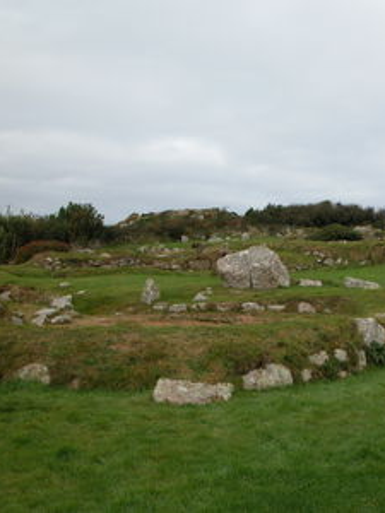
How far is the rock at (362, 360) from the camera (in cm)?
760.0
